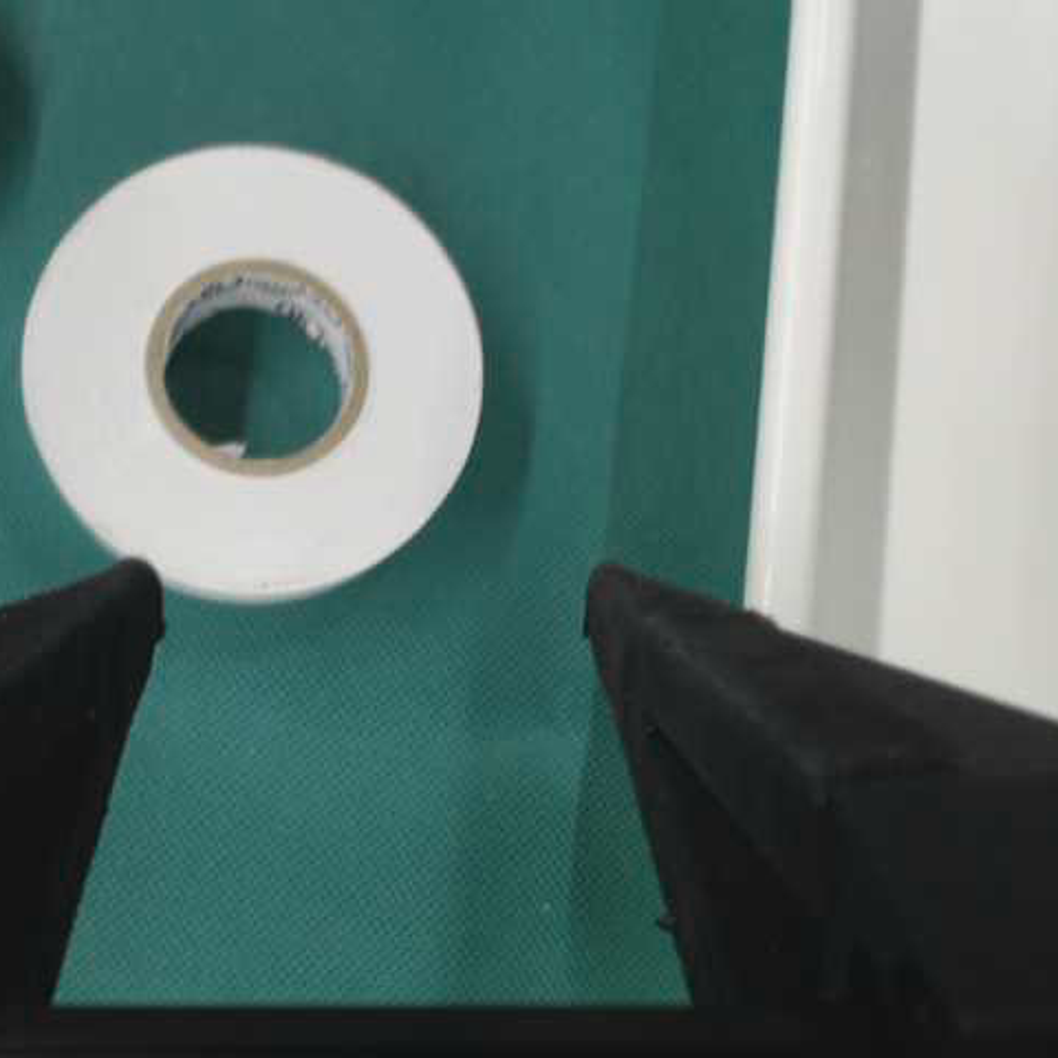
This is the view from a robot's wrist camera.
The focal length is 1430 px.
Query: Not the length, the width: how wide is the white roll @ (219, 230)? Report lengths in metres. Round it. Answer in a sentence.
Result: The white roll @ (219, 230) has a width of 0.08 m.
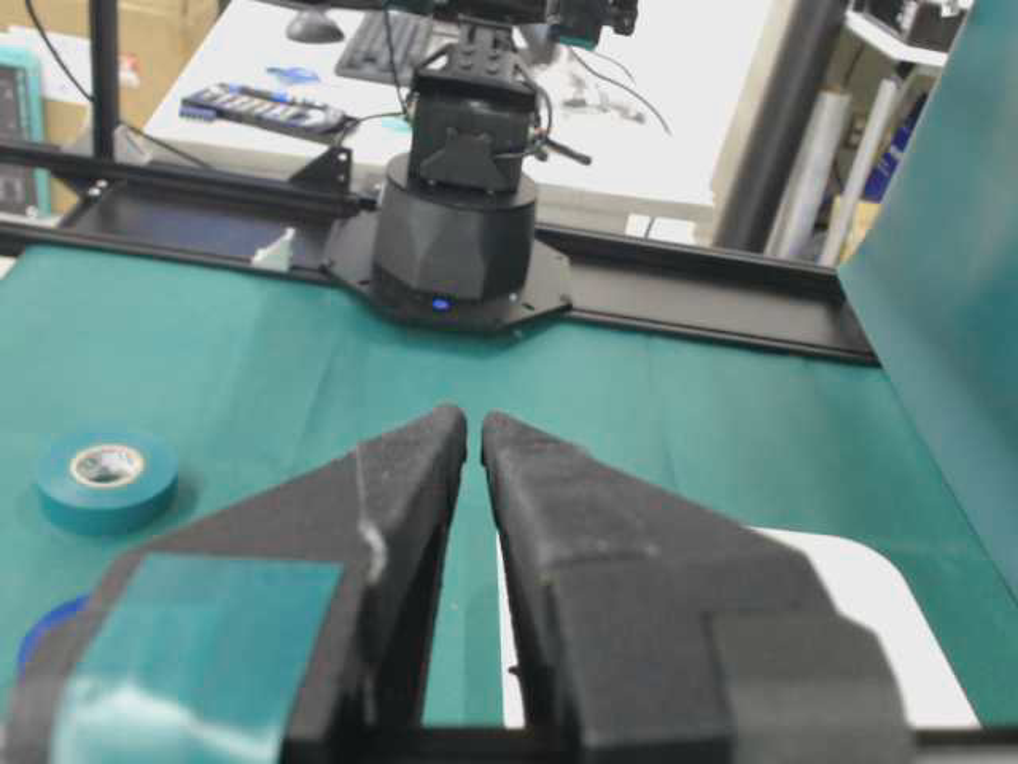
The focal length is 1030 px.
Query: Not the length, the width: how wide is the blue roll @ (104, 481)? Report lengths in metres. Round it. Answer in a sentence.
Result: The blue roll @ (104, 481) has a width of 0.07 m.
